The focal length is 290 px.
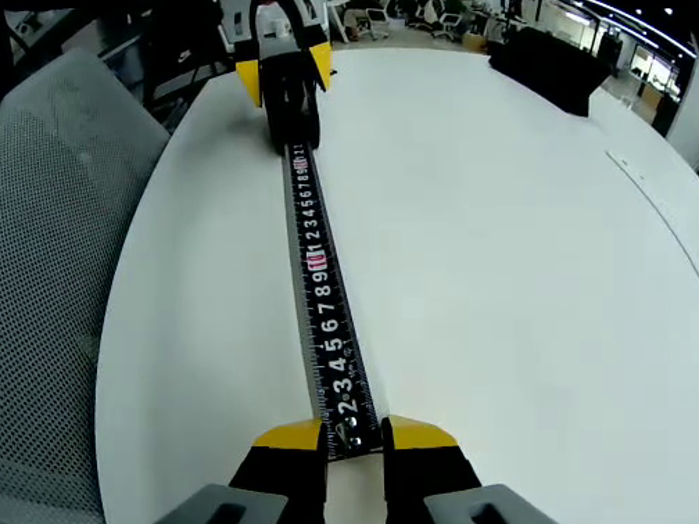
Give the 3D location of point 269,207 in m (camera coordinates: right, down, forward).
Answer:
(-0.059, -0.041, 0.210)

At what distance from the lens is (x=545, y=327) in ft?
0.474

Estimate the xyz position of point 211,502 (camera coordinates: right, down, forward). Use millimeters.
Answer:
(-33, 56, 46)

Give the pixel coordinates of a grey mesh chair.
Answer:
(18, 290)

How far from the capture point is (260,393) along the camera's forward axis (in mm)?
131

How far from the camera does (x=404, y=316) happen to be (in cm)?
15.4

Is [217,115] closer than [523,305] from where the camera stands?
No

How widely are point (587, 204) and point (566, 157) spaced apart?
8.6 cm

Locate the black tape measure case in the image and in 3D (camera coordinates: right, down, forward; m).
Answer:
(287, 88), at (-0.050, -0.143, 0.207)

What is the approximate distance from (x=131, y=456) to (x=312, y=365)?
125 mm

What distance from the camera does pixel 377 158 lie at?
242 millimetres

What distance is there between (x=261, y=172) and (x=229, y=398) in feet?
0.599

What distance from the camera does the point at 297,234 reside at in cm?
17.9

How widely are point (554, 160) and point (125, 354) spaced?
1.381ft

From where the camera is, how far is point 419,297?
0.528 ft

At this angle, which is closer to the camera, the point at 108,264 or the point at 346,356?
the point at 346,356

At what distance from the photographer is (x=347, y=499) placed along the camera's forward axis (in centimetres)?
9.9

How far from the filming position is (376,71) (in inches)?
15.86

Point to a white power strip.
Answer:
[669,233]

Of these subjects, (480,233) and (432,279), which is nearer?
(432,279)
